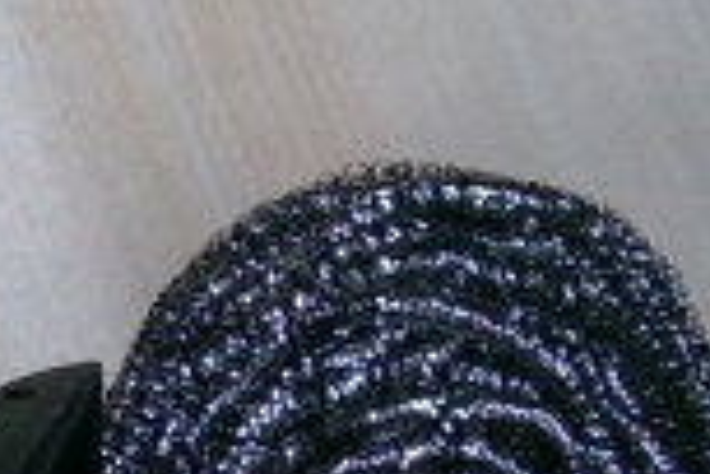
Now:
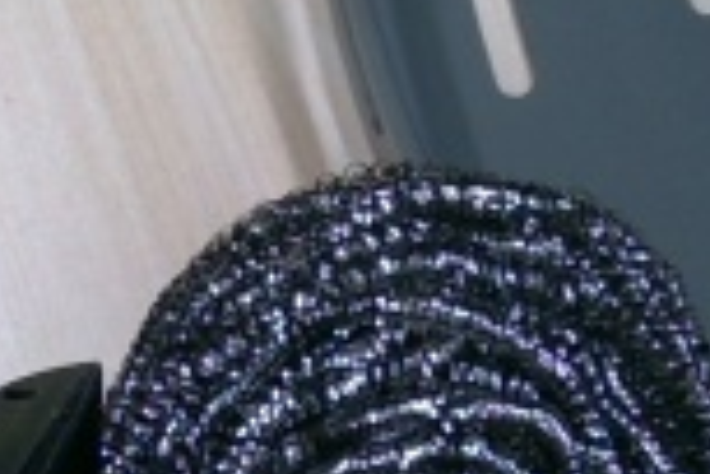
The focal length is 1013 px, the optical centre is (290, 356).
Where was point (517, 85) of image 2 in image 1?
out of view
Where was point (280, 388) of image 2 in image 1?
moved
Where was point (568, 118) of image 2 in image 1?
out of view
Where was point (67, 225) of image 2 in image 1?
out of view
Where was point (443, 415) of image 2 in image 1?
moved
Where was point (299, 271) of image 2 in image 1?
on the gripper
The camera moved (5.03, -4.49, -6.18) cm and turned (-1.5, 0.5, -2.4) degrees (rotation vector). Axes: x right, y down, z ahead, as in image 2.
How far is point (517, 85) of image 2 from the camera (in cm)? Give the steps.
Same point in image 1: out of view, so can't triangulate
Depth ≈ 19.4 cm
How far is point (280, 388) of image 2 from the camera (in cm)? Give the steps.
Same point in image 1: it moved, so can't triangulate
Depth ≈ 7.2 cm
